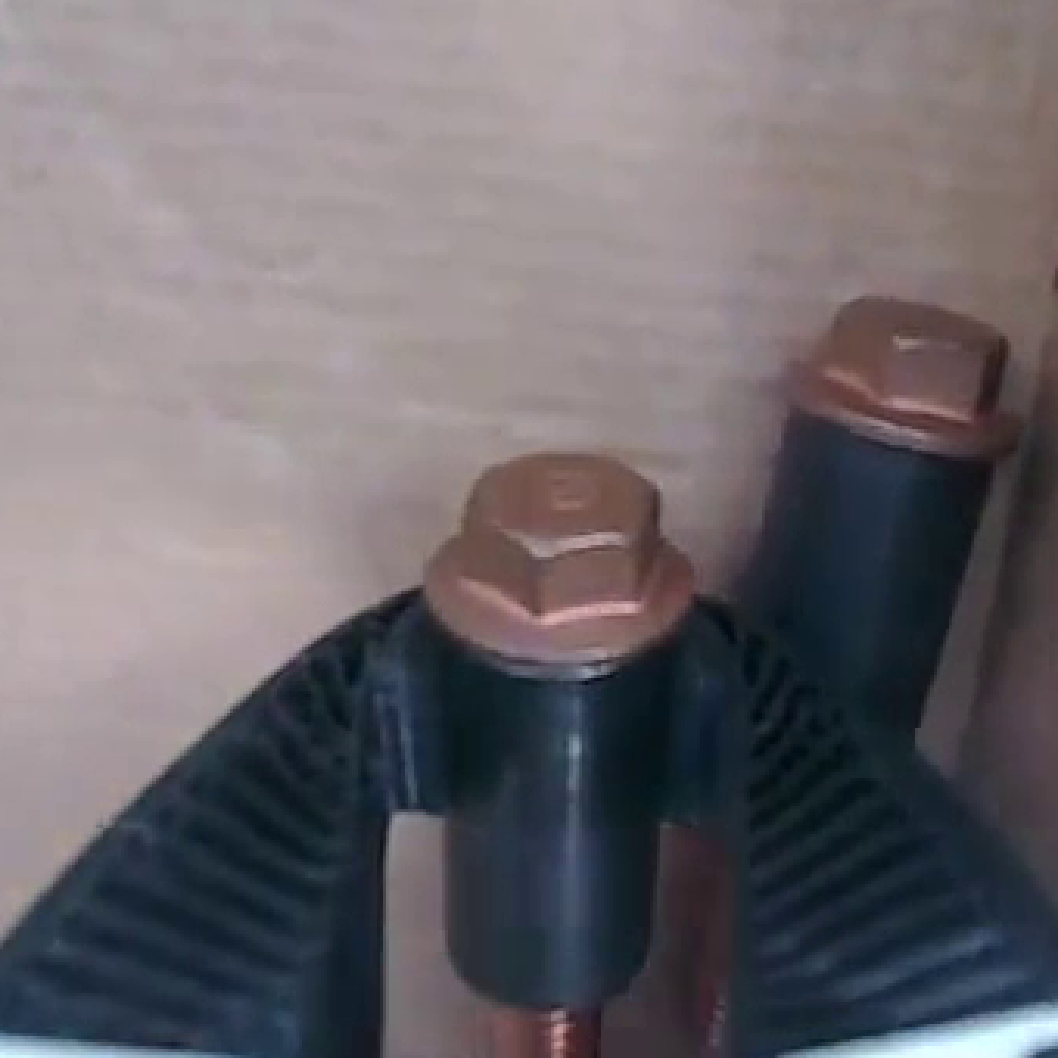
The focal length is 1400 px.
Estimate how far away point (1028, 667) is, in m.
0.129
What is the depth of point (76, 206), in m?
0.136
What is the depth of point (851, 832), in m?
0.096
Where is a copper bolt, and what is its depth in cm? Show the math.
Position in the image: (903, 371)
Edge pixels: (813, 350), (998, 396)
Size in the image = √((998 − 813)² + (396 − 350)²) = 191 px
Real size ≈ 1.6 cm
Depth = focal length × real size / size in the image = 1400 × 1.6 / 191 = 11.7 cm
